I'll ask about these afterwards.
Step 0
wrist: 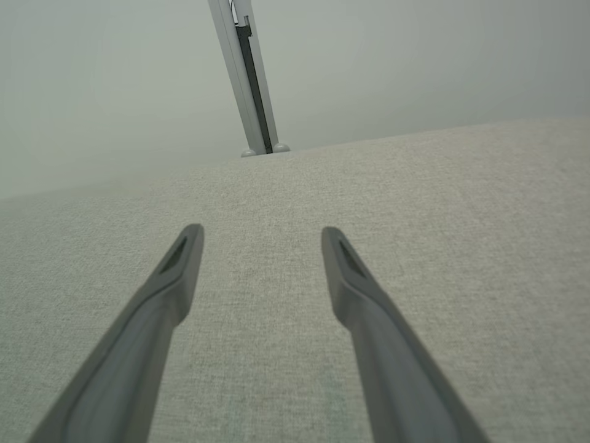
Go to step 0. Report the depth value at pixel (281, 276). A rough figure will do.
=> 21 cm
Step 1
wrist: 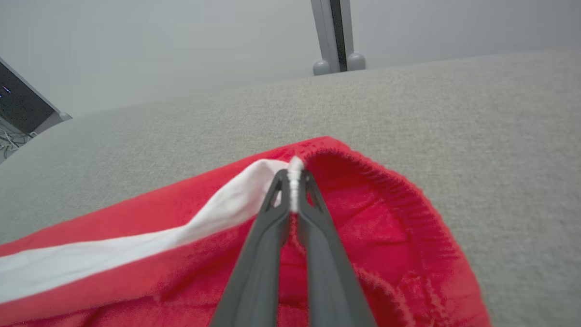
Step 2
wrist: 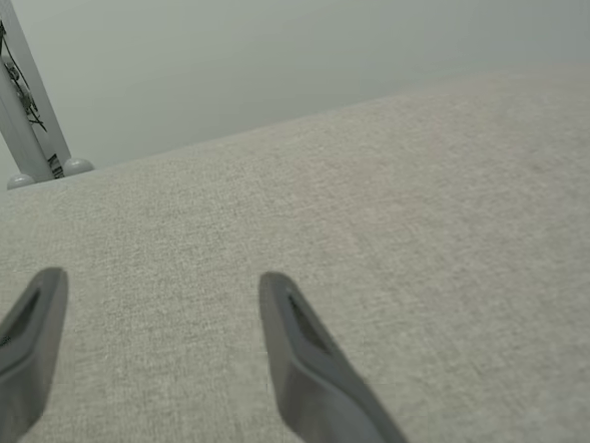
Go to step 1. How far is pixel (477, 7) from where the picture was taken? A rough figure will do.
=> 41 cm
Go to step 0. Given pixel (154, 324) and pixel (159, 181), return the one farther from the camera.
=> pixel (159, 181)
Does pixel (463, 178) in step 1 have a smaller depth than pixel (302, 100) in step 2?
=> yes
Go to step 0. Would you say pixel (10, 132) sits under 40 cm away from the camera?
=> no
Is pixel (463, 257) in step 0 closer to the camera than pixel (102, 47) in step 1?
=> yes
